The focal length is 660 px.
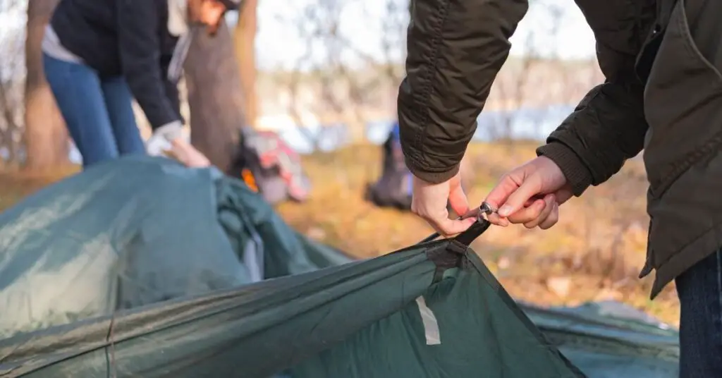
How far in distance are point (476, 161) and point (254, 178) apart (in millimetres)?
1530

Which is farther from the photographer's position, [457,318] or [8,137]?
[8,137]

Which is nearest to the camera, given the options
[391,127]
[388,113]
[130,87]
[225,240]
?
[225,240]

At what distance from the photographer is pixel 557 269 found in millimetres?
2723

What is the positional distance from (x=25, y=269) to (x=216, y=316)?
575 millimetres

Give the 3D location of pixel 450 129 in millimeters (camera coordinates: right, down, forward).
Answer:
(101, -67, 743)

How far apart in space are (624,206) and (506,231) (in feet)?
2.38

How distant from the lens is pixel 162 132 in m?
1.93

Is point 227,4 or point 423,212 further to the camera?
point 227,4

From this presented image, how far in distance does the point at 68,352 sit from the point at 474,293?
0.68m

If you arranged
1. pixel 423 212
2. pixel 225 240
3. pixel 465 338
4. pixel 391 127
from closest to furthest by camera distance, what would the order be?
pixel 423 212 < pixel 465 338 < pixel 225 240 < pixel 391 127

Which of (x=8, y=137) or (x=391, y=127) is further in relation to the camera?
(x=8, y=137)

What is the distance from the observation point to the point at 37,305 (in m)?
1.36

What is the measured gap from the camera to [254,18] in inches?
186

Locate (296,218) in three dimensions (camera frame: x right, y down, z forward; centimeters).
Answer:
(-37, 17, 372)

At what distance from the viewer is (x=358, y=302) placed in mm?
1162

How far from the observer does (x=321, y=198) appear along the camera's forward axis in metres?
4.04

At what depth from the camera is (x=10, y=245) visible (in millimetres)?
1482

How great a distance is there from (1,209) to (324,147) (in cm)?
220

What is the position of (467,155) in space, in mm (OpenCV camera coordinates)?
(697, -219, 4297)

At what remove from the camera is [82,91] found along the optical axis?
6.71 ft

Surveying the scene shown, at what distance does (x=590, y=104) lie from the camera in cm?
91

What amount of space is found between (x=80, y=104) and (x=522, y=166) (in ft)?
5.22
